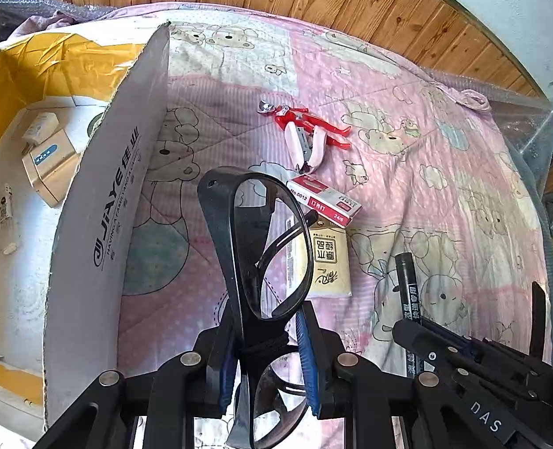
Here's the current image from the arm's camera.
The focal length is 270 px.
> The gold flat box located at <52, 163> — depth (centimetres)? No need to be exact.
17 centimetres.
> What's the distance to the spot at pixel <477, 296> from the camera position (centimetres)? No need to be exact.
32 centimetres.
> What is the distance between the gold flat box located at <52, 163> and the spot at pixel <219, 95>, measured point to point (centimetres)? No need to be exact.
22 centimetres.
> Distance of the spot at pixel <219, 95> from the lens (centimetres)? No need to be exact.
32 centimetres.
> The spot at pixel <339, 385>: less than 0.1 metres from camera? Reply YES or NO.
YES.
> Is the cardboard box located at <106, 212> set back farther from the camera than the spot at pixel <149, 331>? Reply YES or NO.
NO.
